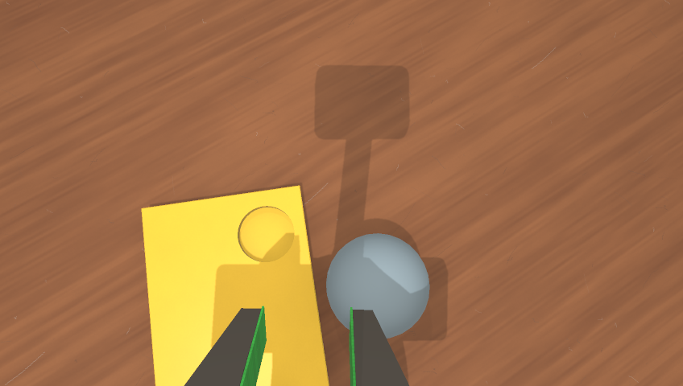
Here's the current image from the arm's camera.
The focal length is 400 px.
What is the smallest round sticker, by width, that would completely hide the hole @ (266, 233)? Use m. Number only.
0.034
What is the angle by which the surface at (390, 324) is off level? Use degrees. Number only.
41
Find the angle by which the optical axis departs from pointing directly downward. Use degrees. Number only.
11
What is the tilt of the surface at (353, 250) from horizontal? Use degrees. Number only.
57
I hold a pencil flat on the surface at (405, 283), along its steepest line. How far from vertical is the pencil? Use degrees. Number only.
67
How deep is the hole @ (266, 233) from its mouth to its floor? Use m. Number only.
0.006
